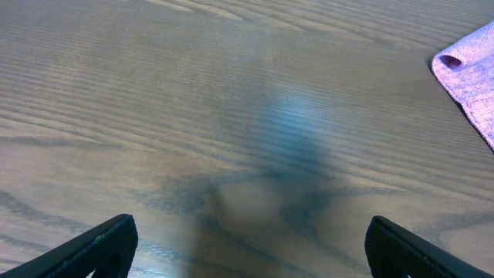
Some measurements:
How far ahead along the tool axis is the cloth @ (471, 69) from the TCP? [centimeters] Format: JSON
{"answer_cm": 22.1}
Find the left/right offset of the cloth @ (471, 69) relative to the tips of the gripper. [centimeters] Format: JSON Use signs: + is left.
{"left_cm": -25.6}
